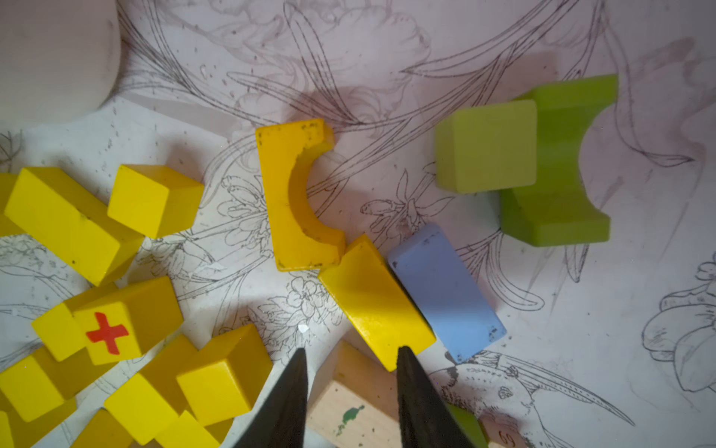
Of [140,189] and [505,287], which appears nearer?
[140,189]

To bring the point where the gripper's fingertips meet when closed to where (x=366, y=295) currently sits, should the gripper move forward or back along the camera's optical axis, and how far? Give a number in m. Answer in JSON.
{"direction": "forward", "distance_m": 0.029}

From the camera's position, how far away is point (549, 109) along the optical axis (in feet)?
0.31

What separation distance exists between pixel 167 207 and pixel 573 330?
21.4 cm

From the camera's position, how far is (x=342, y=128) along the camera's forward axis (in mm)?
127

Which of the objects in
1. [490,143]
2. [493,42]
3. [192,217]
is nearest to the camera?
[490,143]

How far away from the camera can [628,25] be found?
0.365 ft

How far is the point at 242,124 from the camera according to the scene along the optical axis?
131 millimetres

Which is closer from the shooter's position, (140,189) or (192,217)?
(140,189)

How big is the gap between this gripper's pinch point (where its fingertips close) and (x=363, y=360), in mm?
52

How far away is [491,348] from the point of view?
0.459 ft

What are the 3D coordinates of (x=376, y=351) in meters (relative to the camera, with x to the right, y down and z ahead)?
(0.013, 0.063, 0.129)

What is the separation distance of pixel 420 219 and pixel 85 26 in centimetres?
16.7

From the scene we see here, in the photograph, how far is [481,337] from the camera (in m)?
0.12

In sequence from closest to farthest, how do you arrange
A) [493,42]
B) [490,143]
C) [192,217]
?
[490,143] < [493,42] < [192,217]

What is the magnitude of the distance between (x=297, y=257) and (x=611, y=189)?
15.3cm

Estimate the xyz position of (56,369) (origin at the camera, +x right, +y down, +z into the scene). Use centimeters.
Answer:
(-15.5, 7.3, 13.2)

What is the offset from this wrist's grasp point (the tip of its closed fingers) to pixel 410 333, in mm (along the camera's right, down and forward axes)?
(29, 2, 30)

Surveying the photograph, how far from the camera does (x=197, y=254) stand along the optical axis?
0.472 feet

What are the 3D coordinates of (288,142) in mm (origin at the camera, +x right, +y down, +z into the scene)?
(-25, -29, 101)

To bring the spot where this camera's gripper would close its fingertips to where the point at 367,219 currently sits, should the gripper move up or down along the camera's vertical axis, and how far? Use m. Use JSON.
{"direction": "up", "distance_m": 0.051}

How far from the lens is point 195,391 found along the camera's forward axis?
12.3 centimetres

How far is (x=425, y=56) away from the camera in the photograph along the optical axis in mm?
119

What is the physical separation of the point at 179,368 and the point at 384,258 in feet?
0.41

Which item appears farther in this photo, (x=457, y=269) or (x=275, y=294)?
(x=275, y=294)

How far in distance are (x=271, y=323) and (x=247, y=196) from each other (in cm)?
7.0

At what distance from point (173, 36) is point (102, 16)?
2.6cm
